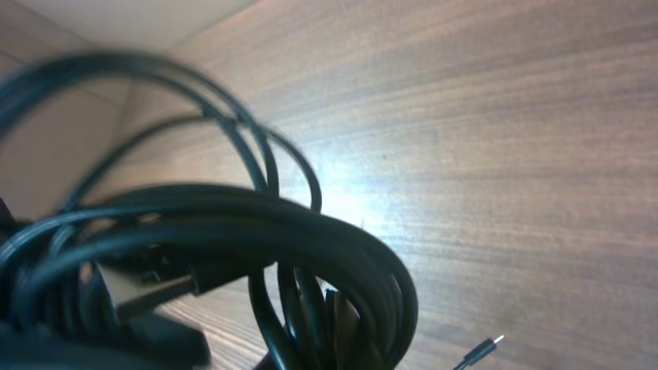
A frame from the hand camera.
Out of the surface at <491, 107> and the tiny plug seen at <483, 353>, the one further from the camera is the surface at <491, 107>.
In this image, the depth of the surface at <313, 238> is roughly 8.3 centimeters.
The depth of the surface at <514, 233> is 24.9 centimeters.
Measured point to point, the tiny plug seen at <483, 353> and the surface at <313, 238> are 22.4 centimeters apart.
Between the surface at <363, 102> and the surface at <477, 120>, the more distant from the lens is the surface at <363, 102>.
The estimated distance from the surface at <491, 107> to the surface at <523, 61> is 4.6 centimeters.
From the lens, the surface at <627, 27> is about 24.3 centimeters away.
